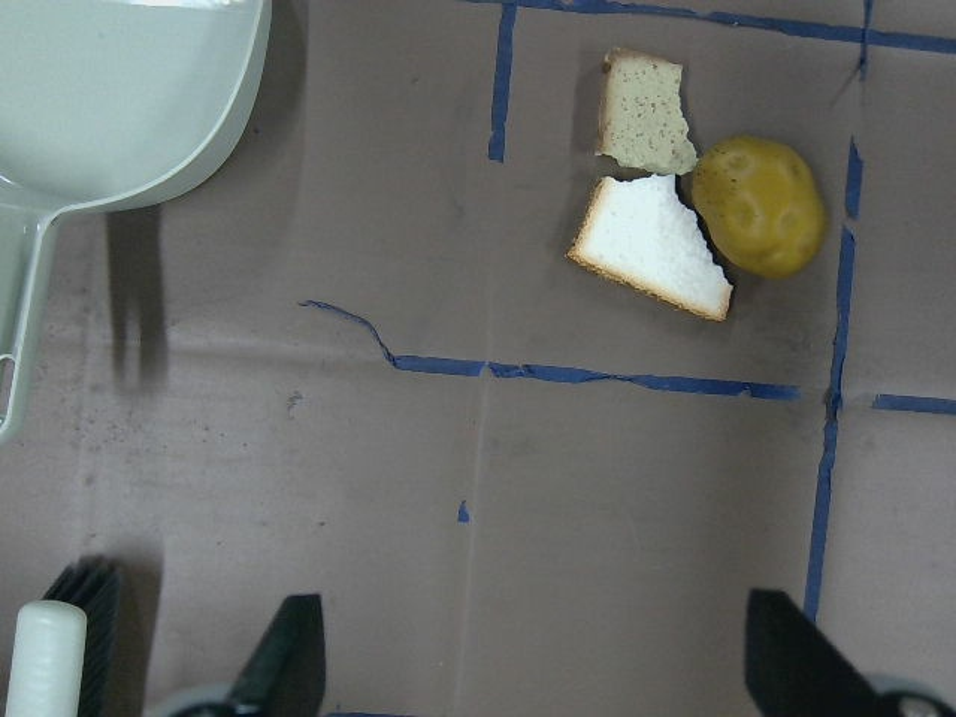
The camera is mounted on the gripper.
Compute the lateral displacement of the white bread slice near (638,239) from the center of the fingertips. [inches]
Right: 3.4 in.
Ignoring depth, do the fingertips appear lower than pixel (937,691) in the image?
No.
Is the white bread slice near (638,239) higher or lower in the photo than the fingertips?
Higher.
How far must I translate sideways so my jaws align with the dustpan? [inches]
Left: 9.3 in.
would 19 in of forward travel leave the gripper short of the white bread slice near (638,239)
No.
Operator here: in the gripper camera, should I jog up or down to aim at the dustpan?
Up.
